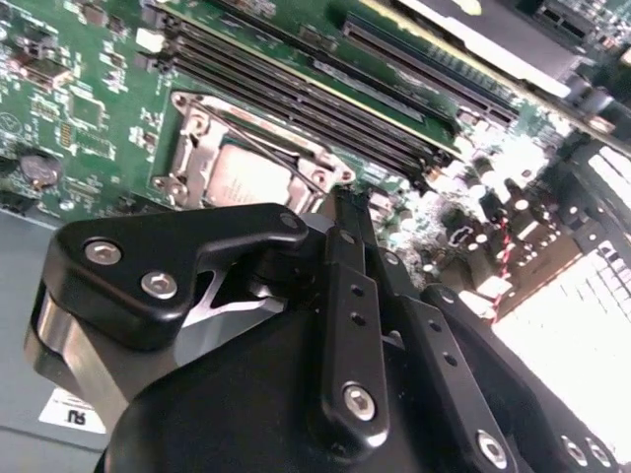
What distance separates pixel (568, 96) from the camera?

11.9cm

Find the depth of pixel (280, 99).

18.8cm

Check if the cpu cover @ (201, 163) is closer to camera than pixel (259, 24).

no

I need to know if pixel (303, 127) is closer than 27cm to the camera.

yes

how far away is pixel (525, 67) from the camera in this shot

10.8cm

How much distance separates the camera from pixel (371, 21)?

16.6cm

